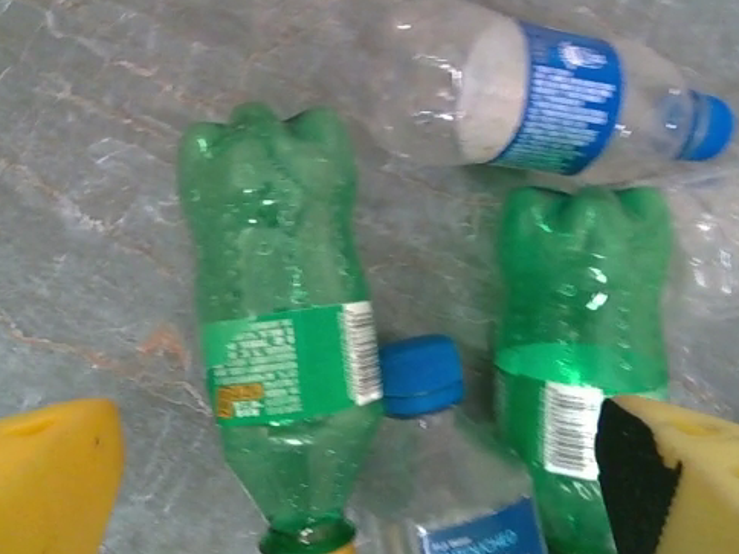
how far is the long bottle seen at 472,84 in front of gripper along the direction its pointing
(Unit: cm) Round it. About 14 cm.
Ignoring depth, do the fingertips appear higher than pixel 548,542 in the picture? Yes.
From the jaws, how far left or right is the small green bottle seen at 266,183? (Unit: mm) Maybe 28 mm to the left.
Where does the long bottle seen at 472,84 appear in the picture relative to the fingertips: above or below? The long bottle seen at 472,84 appears above the fingertips in the picture.
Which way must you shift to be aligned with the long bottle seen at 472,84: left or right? Right for the long bottle seen at 472,84.
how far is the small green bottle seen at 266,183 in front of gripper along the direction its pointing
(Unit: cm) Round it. That'd be 11 cm.
